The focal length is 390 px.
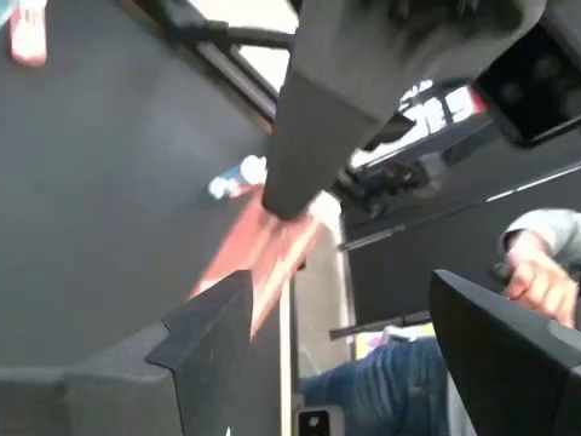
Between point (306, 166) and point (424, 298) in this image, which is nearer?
point (306, 166)

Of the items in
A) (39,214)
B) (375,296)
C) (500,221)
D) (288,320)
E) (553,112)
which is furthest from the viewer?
(375,296)

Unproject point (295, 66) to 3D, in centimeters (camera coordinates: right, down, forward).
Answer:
(0.1, -3.9, 10.1)

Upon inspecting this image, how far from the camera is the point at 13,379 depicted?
36 millimetres

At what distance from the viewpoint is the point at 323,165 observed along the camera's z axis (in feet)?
0.343

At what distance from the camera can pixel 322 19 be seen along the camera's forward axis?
3.93 inches

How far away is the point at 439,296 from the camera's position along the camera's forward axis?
0.314ft

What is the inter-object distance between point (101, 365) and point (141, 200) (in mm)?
322

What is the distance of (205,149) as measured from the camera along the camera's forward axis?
0.460m

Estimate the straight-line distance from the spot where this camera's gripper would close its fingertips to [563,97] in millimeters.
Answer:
115

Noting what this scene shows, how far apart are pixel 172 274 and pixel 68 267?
0.093 meters

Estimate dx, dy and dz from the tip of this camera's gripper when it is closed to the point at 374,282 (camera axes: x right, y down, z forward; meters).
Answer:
(0.468, 0.350, 2.116)

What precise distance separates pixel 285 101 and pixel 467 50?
49 mm

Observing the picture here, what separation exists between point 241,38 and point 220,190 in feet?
0.668

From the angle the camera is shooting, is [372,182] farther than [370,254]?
No

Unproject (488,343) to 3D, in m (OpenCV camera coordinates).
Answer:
(0.038, 0.024, 0.074)

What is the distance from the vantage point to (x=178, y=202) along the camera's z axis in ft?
1.301

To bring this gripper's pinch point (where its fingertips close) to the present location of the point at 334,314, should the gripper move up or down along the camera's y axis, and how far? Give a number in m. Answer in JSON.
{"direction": "down", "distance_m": 0.506}

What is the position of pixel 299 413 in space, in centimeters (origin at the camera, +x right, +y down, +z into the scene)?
(1.0, 21.1, 41.9)

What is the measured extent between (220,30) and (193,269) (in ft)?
0.977

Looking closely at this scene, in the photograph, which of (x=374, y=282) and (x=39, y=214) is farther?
(x=374, y=282)

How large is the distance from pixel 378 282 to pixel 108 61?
6.630 feet

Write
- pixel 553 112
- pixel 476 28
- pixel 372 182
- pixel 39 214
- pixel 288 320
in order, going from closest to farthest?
1. pixel 476 28
2. pixel 553 112
3. pixel 39 214
4. pixel 288 320
5. pixel 372 182

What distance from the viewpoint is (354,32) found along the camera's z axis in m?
0.102

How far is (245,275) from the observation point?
102mm

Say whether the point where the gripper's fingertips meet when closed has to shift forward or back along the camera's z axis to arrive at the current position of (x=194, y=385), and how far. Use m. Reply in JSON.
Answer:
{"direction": "back", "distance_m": 0.041}

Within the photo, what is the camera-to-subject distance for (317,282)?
82.51 inches
